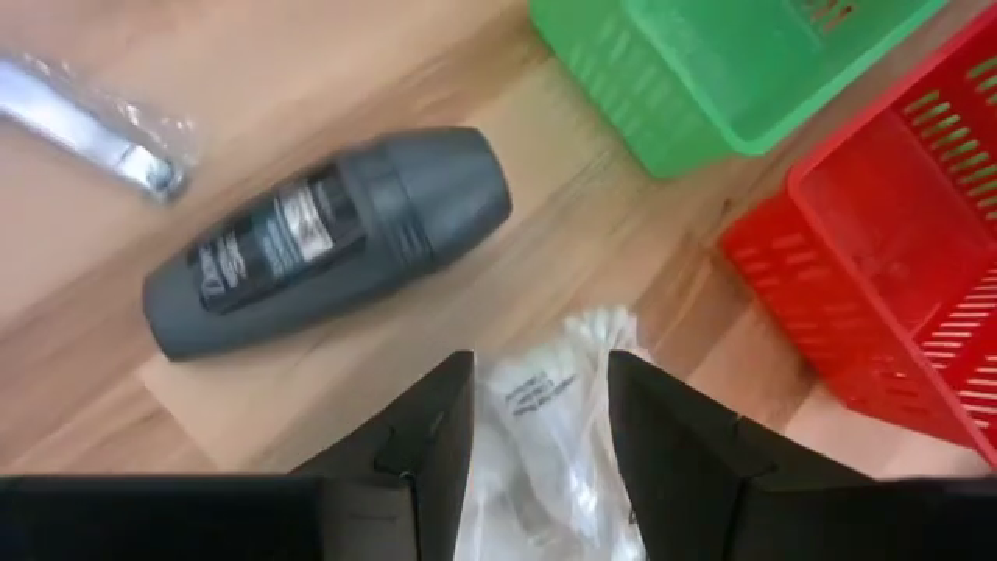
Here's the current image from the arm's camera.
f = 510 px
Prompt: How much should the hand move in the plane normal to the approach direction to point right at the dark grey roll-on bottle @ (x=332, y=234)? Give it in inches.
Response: Left by 2.2 in; up by 0.8 in.

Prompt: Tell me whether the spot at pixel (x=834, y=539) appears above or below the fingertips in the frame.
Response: Below.

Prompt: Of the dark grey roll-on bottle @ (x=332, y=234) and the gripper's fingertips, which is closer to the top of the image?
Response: The dark grey roll-on bottle @ (x=332, y=234).

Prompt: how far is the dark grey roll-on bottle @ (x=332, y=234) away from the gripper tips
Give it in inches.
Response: 2.8 in.

